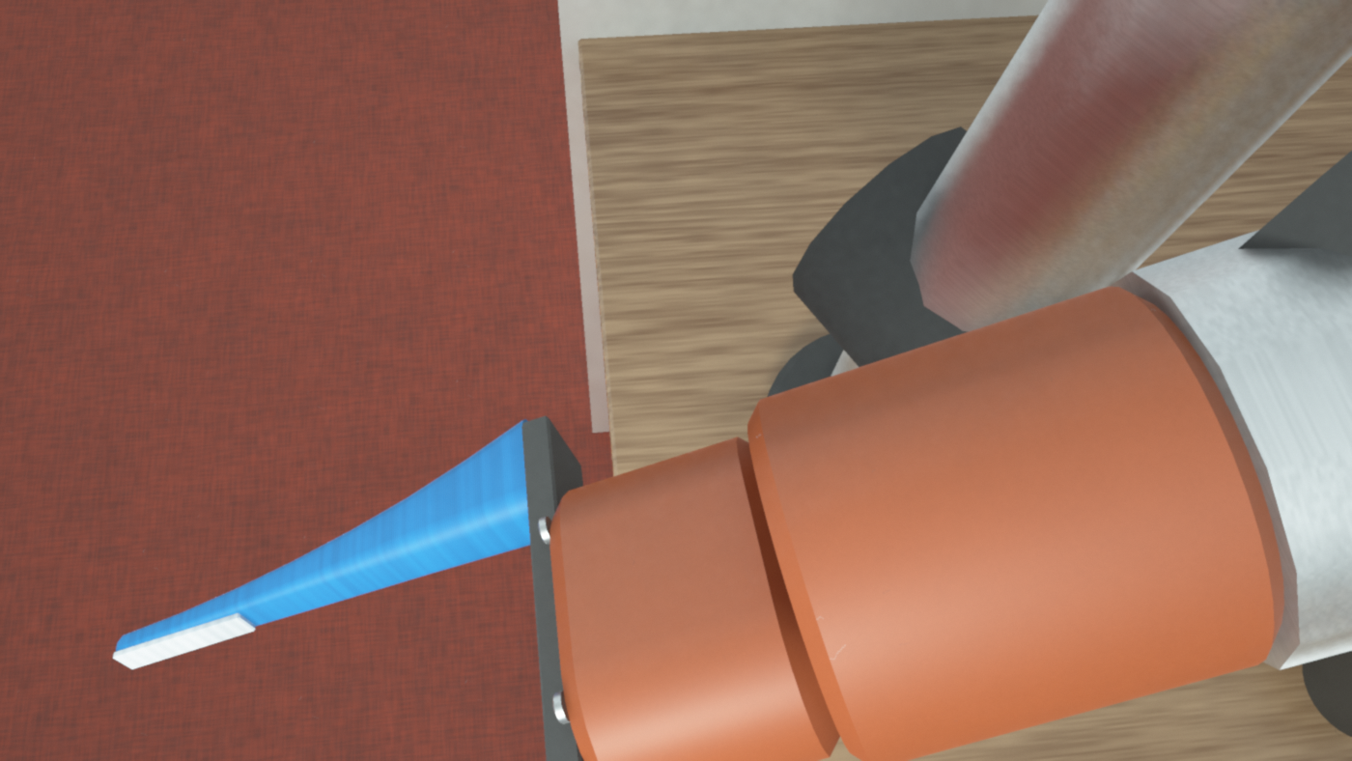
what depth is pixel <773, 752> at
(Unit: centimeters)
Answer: Approximately 16.7 cm
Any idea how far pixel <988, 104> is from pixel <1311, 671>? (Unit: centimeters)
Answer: Approximately 37.6 cm
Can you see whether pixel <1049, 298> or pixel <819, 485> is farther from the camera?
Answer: Pixel <1049, 298>
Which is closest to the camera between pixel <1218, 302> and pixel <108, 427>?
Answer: Pixel <1218, 302>
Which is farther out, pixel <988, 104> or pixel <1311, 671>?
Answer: Pixel <1311, 671>
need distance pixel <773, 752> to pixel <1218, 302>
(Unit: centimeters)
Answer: Approximately 9.5 cm
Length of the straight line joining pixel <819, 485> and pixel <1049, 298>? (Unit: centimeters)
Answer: Approximately 19.5 cm
